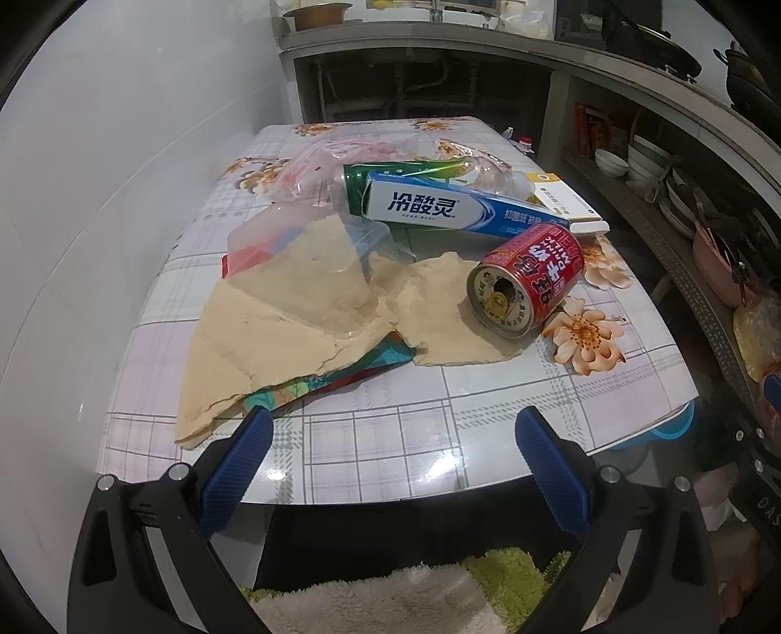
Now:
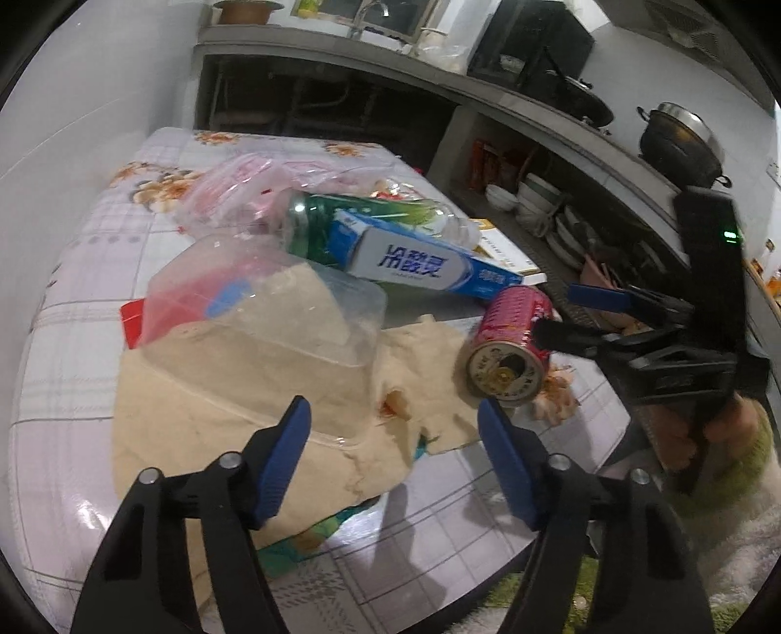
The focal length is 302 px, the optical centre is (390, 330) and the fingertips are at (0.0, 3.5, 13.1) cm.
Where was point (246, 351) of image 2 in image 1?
[290, 275]
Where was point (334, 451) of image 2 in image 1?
[329, 341]
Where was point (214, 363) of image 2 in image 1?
[270, 283]
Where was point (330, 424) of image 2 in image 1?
[334, 323]
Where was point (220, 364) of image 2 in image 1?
[273, 283]
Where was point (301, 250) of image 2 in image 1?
[346, 207]
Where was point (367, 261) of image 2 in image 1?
[377, 206]
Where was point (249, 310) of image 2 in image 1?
[293, 248]
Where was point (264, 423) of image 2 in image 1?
[291, 319]
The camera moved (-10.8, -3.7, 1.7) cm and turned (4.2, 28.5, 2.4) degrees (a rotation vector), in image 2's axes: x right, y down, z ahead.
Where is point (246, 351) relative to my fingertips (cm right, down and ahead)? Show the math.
Same point in image 1: (290, 275)
Lens distortion: small
Without the rotation = (290, 275) rotated by (-4.2, -28.5, -2.4) degrees = (68, 291)
Disparity in x = 68 - 246 = -178 px
Pixels from centre = 68 - 390 = -322 px
Depth = (focal length · move right - pixels from centre · move ahead) / disparity = (302 · (-10.8) - (-322) · 1.7) / (-178) = (-3261.6 - (-547.4)) / (-178) = -2714.2 / (-178) = 15.2 cm
Right of the camera ≈ -7.9 cm
Down from the camera ≈ 1.2 cm
From the fingertips = (right, down, depth) - fingertips = (-7.9, 1.2, 15.2) - (0.0, 3.5, 13.1) = (-7.9, -2.3, 2.1) cm
Would the fingertips close on that exact spot? no
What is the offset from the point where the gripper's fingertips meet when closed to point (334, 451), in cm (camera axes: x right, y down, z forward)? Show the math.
Same point in image 1: (329, 341)
Lens distortion: small
Without the rotation = (329, 341) rotated by (-4.2, -28.5, -2.4) degrees = (137, 377)
Disparity in x = 137 - 334 = -197 px
Pixels from centre = 137 - 390 = -253 px
Depth = (focal length · move right - pixels from centre · move ahead) / disparity = (302 · (-10.8) - (-253) · 1.7) / (-197) = (-3261.6 - (-430.1)) / (-197) = -2831.5 / (-197) = 14.4 cm
Right of the camera ≈ -2.9 cm
Down from the camera ≈ 6.2 cm
From the fingertips = (right, down, depth) - fingertips = (-2.9, 6.2, 14.4) - (0.0, 3.5, 13.1) = (-2.9, 2.7, 1.3) cm
Would the fingertips close on that exact spot? no
